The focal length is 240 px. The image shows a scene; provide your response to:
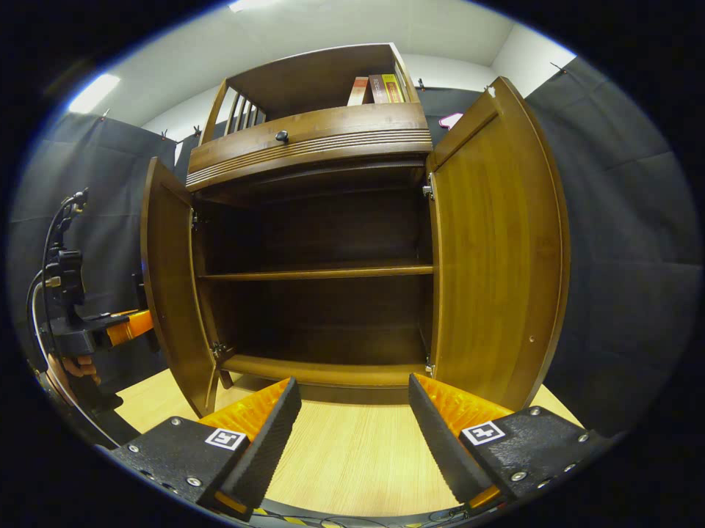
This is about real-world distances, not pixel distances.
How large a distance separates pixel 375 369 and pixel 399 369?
61mm

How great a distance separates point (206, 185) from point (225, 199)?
0.127 meters

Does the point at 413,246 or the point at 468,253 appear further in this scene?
the point at 413,246

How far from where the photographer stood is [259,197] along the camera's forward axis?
64.1cm

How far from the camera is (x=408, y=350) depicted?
2.047ft

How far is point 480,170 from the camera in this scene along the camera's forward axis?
0.669 feet

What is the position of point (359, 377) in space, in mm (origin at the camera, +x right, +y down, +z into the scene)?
(19, 308, 503)

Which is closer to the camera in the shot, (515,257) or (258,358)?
(515,257)

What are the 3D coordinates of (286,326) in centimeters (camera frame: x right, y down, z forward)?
(-26.2, 28.5, 88.5)

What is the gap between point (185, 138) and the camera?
1.063 metres

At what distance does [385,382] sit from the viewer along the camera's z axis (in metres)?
0.471

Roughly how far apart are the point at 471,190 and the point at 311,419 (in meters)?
0.601

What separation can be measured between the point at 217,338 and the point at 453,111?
1.413 m

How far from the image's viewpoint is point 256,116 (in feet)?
2.510

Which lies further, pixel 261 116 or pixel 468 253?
pixel 261 116

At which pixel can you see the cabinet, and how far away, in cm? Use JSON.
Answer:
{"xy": [313, 138], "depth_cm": 40.6}

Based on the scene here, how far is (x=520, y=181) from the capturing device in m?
0.139

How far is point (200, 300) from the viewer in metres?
0.499
